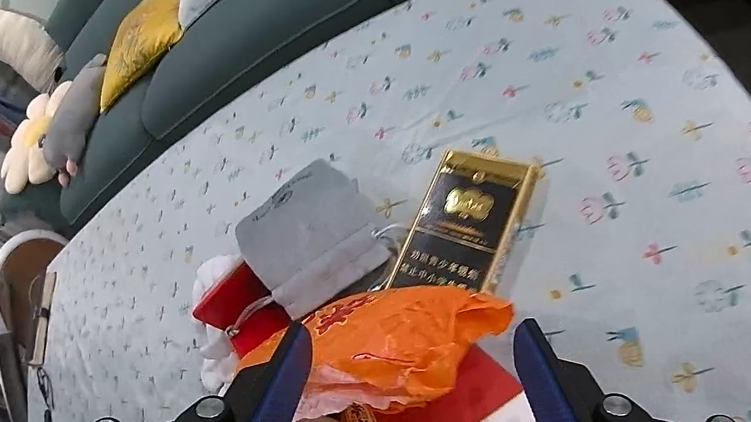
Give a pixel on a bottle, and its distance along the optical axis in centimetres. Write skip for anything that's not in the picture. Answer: skip
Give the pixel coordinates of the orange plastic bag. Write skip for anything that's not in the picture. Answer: (403, 345)
